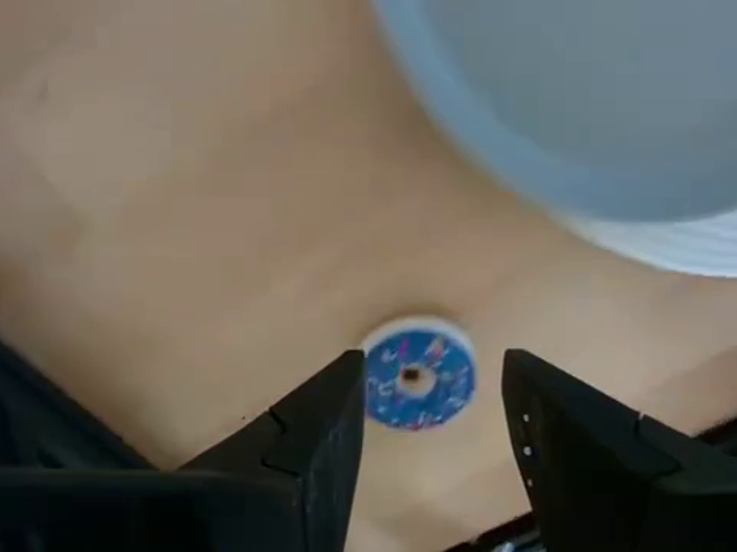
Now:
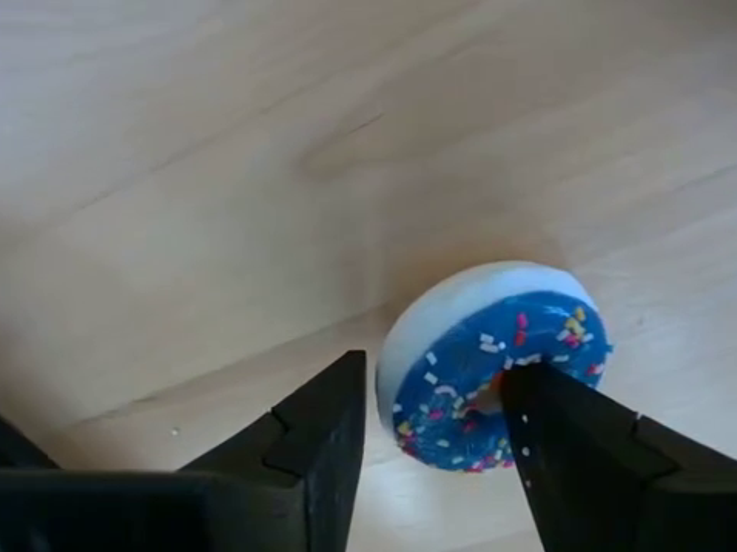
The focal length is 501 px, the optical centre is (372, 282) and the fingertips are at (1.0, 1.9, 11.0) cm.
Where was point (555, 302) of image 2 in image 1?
[444, 337]
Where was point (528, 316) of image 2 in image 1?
[430, 346]
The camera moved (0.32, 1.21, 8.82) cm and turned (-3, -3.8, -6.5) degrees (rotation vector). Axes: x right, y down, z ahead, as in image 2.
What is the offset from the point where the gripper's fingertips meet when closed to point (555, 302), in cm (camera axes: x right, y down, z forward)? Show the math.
In image 1: (444, 337)
Lens distortion: small
With the camera's turn undone = (444, 337) rotated by (3, 3.8, 6.5) degrees = (473, 321)
Disparity in x = 473 - 555 = -82 px
Pixels from centre = 473 - 372 = 101 px
Depth = (focal length · move right - pixels from centre · move ahead) / disparity = (501 · 0.32 - 101 · 8.82) / (-82) = (160.32 - 890.82) / (-82) = -730.5 / (-82) = 8.9 cm
Right of the camera = (x - centre x) · depth / focal length = (555 - 372) · 8.9 / 501 = 3.3 cm
Down from the camera = (y - centre y) · depth / focal length = (302 - 282) · 8.9 / 501 = 0.4 cm
From the fingertips = (right, down, depth) - fingertips = (3.3, 0.4, 8.9) - (1.0, 1.9, 11.0) = (2.3, -1.5, -2.1) cm
If I closed now, would that point be between the fingertips? no
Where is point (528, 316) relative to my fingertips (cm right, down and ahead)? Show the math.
In image 1: (430, 346)
Lens distortion: small
With the camera's turn undone = (430, 346) rotated by (3, 3.8, 6.5) degrees = (457, 328)
Disparity in x = 457 - 528 = -71 px
Pixels from centre = 457 - 372 = 85 px
Depth = (focal length · move right - pixels from centre · move ahead) / disparity = (501 · 0.32 - 85 · 8.82) / (-71) = (160.32 - 749.7) / (-71) = -589.38 / (-71) = 8.3 cm
Right of the camera = (x - centre x) · depth / focal length = (528 - 372) · 8.3 / 501 = 2.6 cm
Down from the camera = (y - centre y) · depth / focal length = (316 - 282) · 8.3 / 501 = 0.6 cm
From the fingertips = (right, down, depth) - fingertips = (2.6, 0.6, 8.3) - (1.0, 1.9, 11.0) = (1.6, -1.3, -2.7) cm
If I closed now, would that point be between the fingertips? no
